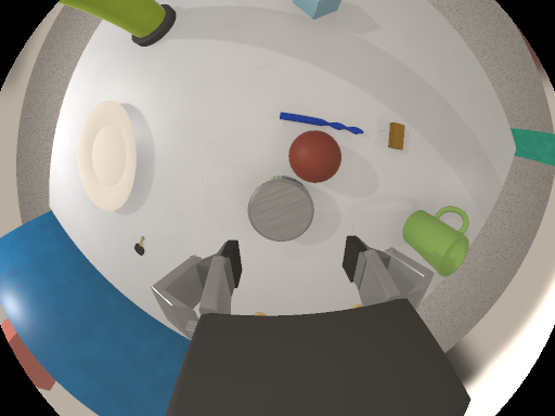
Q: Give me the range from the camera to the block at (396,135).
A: 0.215 m
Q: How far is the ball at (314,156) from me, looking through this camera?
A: 0.183 m
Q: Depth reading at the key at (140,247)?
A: 0.300 m
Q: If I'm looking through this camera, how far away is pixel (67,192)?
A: 0.272 m
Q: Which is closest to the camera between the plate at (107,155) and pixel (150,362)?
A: the plate at (107,155)
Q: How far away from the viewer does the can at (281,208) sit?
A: 0.231 m
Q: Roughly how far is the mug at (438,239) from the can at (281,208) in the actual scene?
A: 0.224 m
